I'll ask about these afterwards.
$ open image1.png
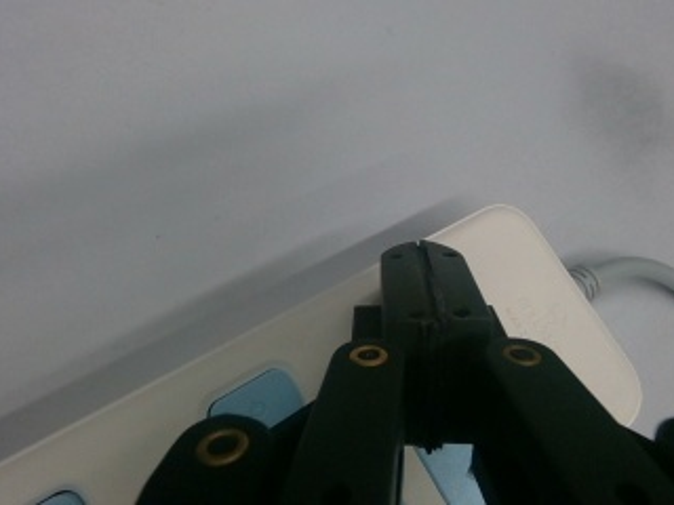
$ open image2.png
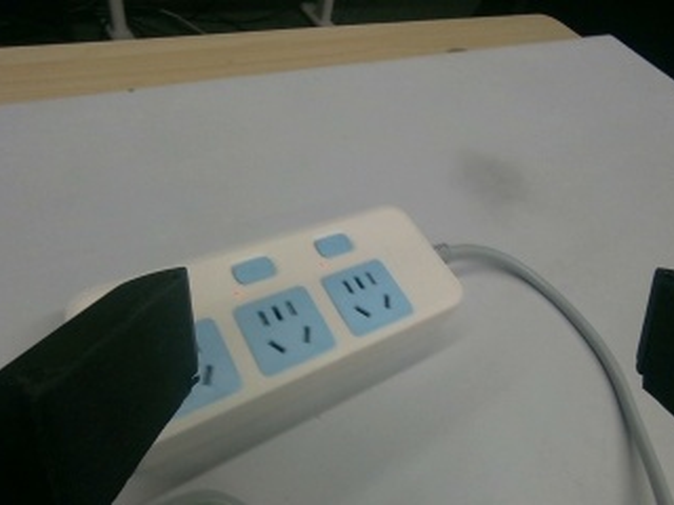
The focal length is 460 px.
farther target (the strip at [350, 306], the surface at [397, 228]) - The surface at [397, 228]
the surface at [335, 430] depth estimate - 20.4 cm
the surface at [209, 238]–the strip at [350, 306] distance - 9.4 cm
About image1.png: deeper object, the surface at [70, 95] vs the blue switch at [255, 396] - The surface at [70, 95]
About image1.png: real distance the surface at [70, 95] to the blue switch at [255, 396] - 11.3 cm
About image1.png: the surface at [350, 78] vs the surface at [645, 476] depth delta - 12.7 cm
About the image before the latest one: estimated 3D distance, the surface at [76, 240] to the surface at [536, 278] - 12.9 cm
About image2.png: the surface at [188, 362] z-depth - 8.6 cm
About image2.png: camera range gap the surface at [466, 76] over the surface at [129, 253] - 18.4 cm
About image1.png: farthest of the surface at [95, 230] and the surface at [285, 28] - The surface at [285, 28]
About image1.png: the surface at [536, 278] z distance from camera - 12.5 cm
